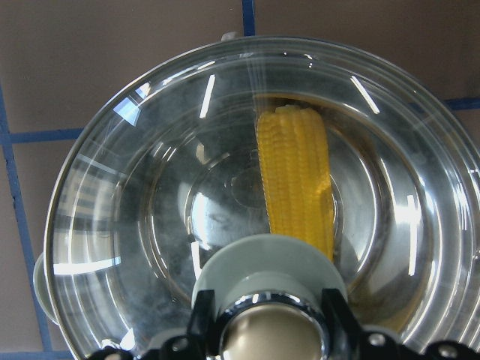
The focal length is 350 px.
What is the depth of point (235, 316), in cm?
13.3
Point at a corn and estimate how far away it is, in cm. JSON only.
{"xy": [295, 181], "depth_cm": 23.6}
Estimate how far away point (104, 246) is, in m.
0.22
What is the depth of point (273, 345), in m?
0.13
